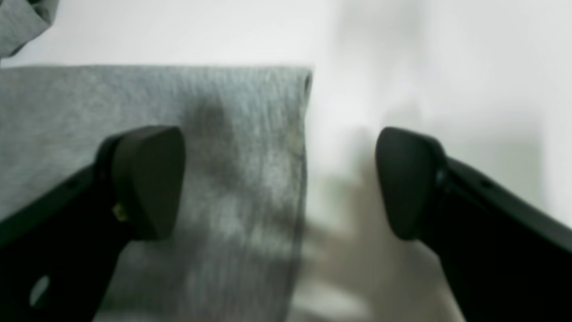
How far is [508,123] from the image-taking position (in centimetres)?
12.4

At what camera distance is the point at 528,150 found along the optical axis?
12.0cm

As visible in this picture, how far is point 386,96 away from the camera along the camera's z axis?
13.7cm

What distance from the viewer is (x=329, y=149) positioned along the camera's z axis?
0.139 metres

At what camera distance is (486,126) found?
12.6 centimetres

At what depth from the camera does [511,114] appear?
0.124 metres

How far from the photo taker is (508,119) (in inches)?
4.88

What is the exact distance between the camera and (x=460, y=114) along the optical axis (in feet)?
0.422

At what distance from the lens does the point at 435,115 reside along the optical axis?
0.430 ft
